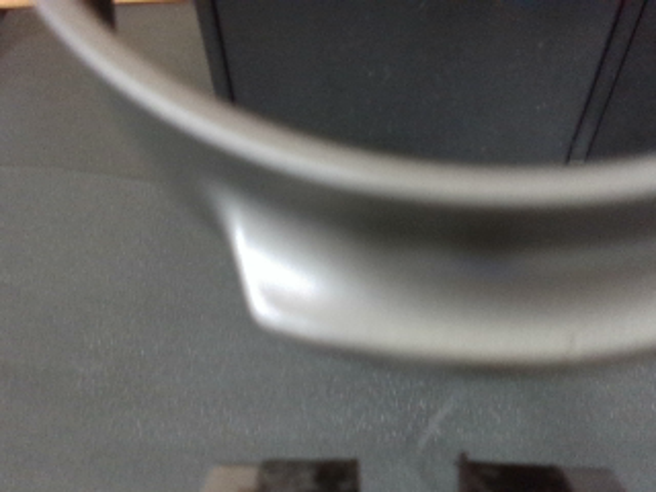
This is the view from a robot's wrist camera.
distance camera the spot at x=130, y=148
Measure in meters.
0.397 m

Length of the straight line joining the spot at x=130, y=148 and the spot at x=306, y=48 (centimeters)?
24.6 cm

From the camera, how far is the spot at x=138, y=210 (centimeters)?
36.5 cm

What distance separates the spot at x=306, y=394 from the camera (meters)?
0.284 m

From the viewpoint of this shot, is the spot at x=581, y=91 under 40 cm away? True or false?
true

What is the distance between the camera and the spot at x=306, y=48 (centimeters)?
18.3 cm

